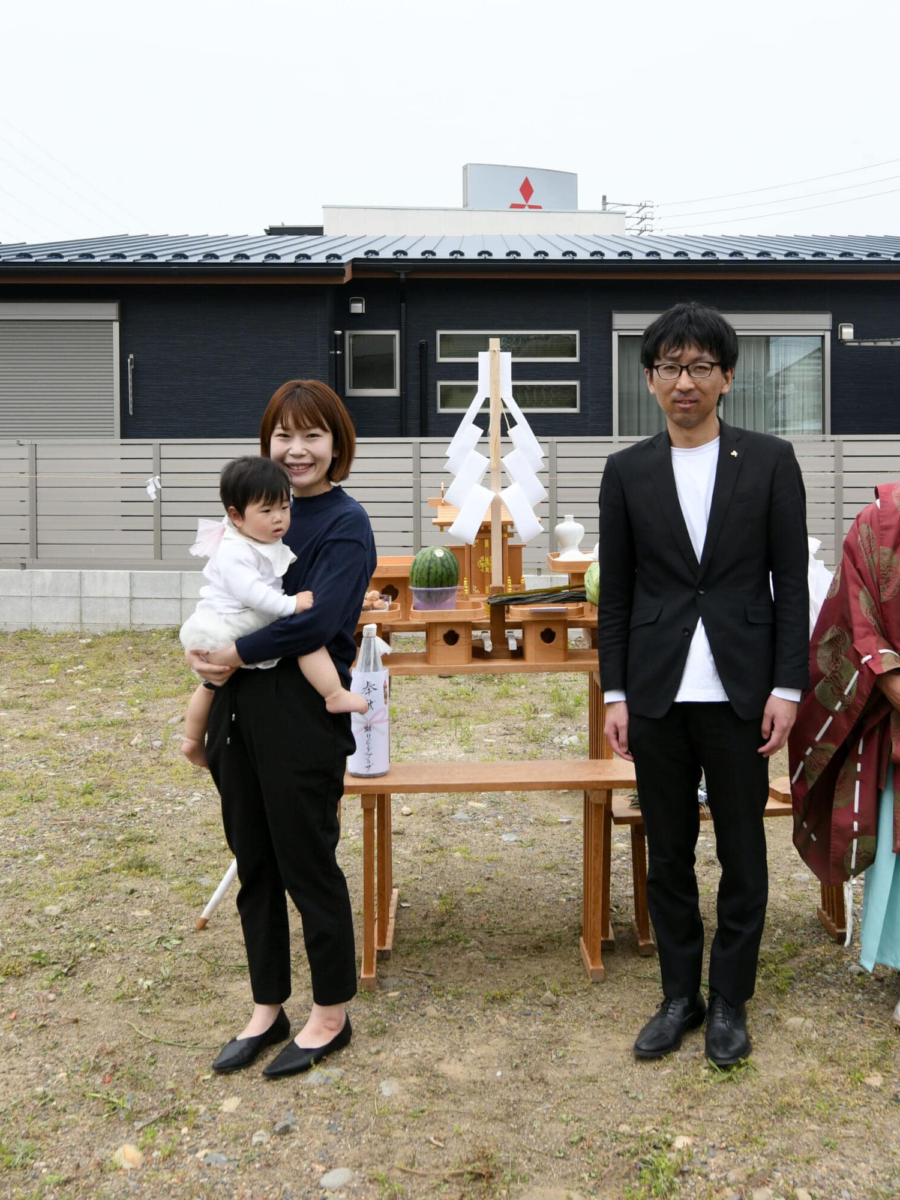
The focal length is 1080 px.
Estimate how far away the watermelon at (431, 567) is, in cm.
389.3
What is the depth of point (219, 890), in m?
3.986
